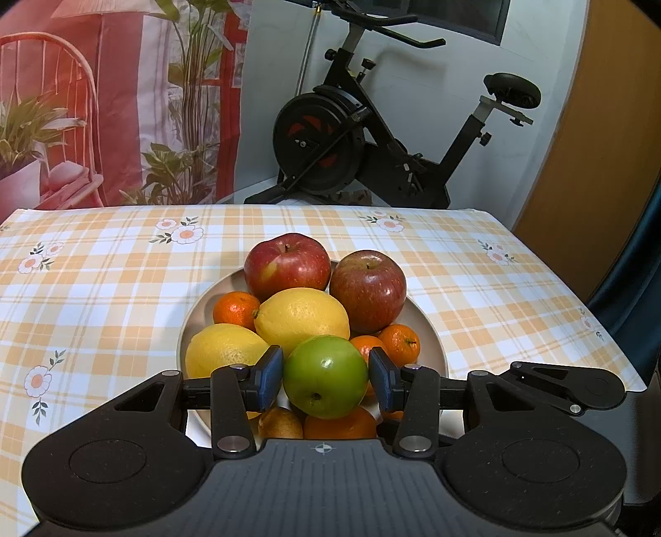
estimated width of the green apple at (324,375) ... 4.2 cm
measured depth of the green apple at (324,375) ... 13.6 cm
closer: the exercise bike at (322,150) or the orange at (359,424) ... the orange
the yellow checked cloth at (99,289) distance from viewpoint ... 24.3 cm
